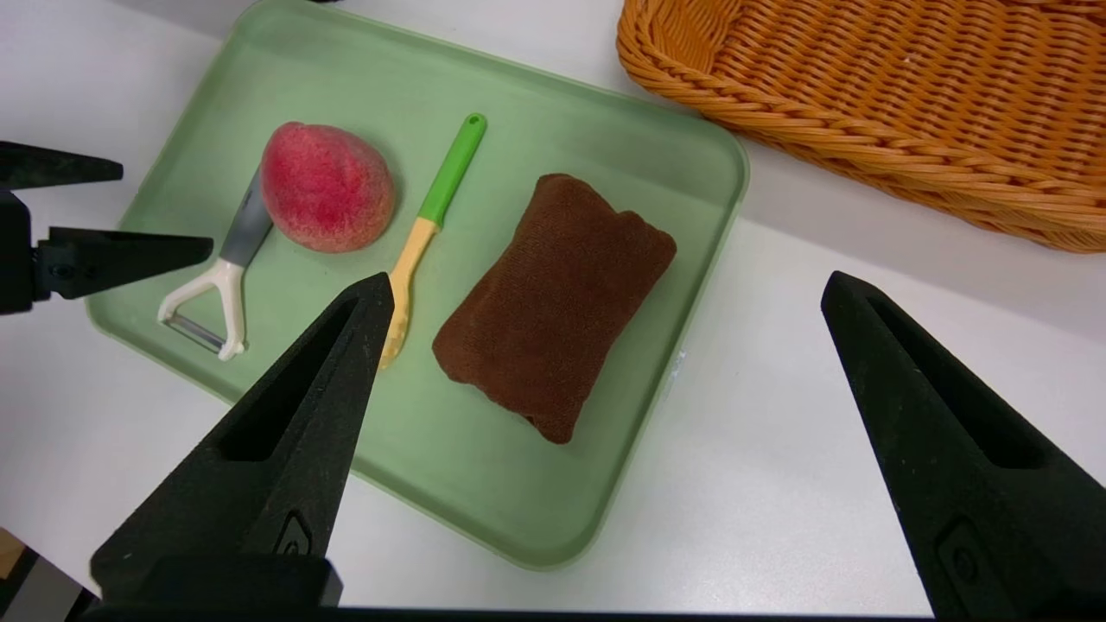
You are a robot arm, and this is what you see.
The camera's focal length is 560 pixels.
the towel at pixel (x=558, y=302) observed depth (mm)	266
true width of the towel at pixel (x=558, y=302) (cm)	7.3
